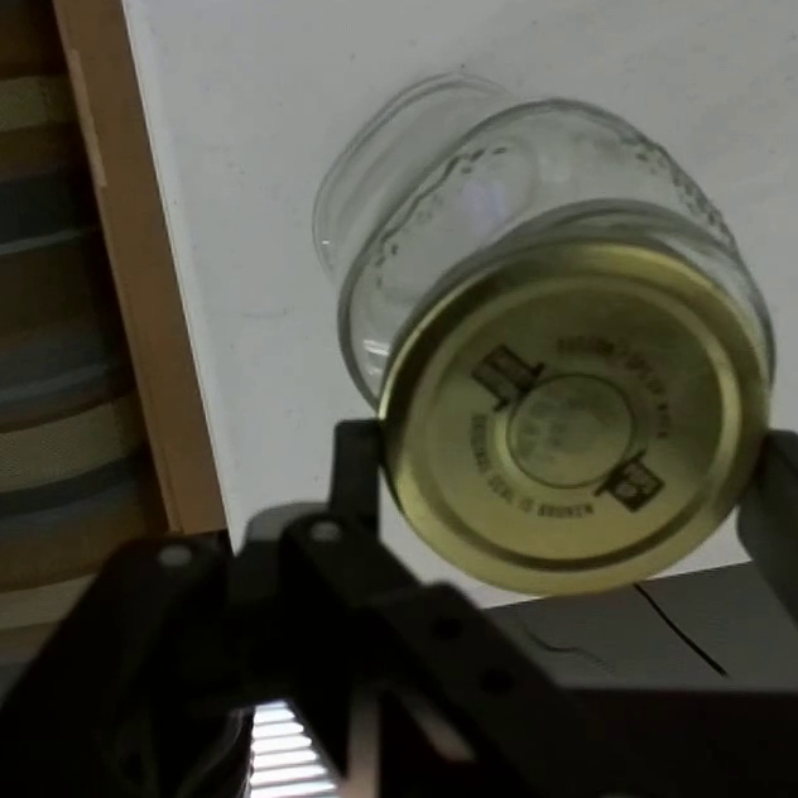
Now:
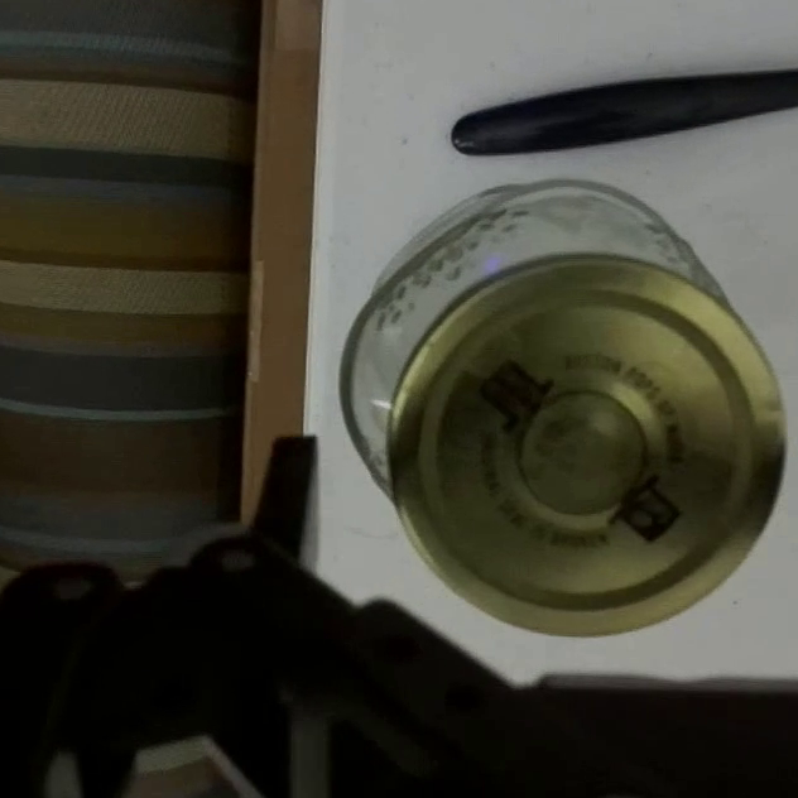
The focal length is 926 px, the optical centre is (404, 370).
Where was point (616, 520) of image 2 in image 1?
moved
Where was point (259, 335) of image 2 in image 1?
[94, 135]
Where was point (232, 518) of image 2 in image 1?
[119, 342]
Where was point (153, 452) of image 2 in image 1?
[14, 289]
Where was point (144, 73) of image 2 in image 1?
out of view
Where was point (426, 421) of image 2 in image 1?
moved
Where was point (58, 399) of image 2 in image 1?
out of view
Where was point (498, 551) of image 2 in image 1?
moved
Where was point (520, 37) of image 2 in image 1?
out of view
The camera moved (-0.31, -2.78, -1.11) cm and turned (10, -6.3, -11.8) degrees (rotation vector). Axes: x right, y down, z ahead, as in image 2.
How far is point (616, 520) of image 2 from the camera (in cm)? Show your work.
Match in image 1: it moved, so can't triangulate
Depth by eye ≈ 15.8 cm
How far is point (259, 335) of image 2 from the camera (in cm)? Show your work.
Match in image 1: (94, 135)
Lens distortion: small
Without the rotation = (94, 135) rotated by (-10, 6.3, 11.8) degrees = (246, 260)
Parallax in y = 260 − 335 = -75 px
Pixels from centre = 260 − 370 = -110 px
Depth = (focal length × move down − pixels from centre × move ahead) ÷ parallax = (926 × (-2.78) − (-110) × (-1.11)) ÷ (-75) = (-2574.28 − 122.1) ÷ (-75) = -2696.38 ÷ (-75) = 36.0 cm
